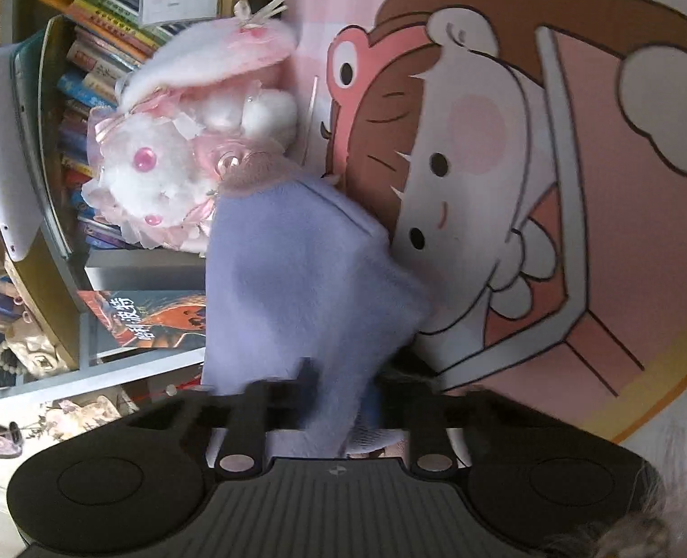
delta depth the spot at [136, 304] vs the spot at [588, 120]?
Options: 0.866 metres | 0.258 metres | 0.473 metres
0.258 metres
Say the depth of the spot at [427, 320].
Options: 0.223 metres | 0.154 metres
0.154 metres
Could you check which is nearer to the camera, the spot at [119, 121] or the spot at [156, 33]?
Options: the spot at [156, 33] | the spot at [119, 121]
the spot at [119, 121]
